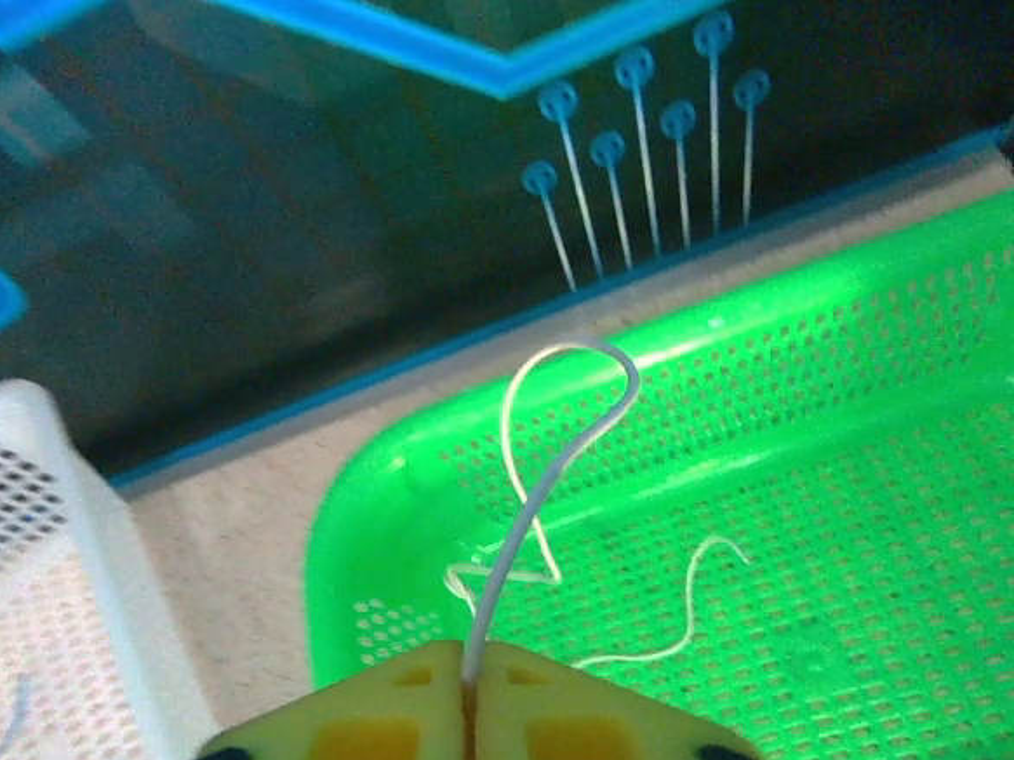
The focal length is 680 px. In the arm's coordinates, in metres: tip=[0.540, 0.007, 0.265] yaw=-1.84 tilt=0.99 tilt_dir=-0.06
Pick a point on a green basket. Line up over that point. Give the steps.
Green basket: at (823, 416)
Spot straight below the gripper: (636, 754)
Offset right in the image ≈ 0.105 m
Offset up in the image ≈ 0.142 m
Image right, in the arm's axes = (cos(yaw), sin(yaw)) = (cos(-1.84), sin(-1.84)) = (-0.266, -0.964)
Image up, in the arm's axes = (-sin(yaw), cos(yaw)) = (0.964, -0.266)
Move = offset right × image right + offset up × image up = 0.105 × (-0.266, -0.964) + 0.142 × (0.964, -0.266) = (0.109, -0.139) m
Goal = tip + move = (0.540, 0.007) + (0.109, -0.139) = (0.649, -0.132) m
Length of the move = √(0.109² + (-0.139)²) = 0.177 m
Already lined up (within 0.02 m)? 0.177 ≥ 0.02, so no
